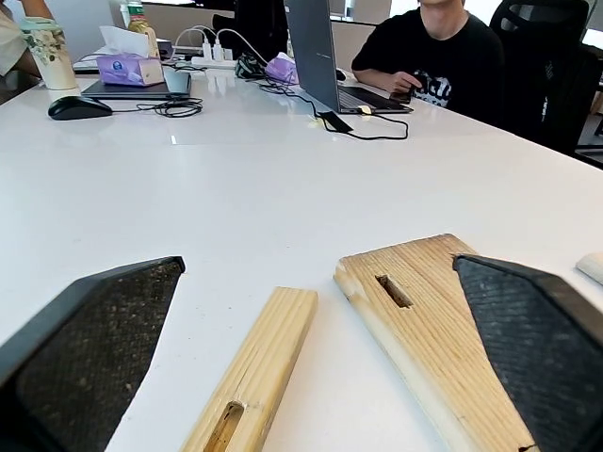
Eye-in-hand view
Input: How far off is the shorter slotted wooden bar at 260,372 from whoever took this picture?
[1] 16.9 centimeters [2] 37.6 centimeters [3] 25.2 centimeters
Output: 1
Input: Depth estimate for point 568,306, please.
[1] 5.7 centimeters [2] 4.0 centimeters
Output: 1
Input: is point 100,413 closer than 4 centimeters to the camera
[1] Yes [2] No
Output: 2
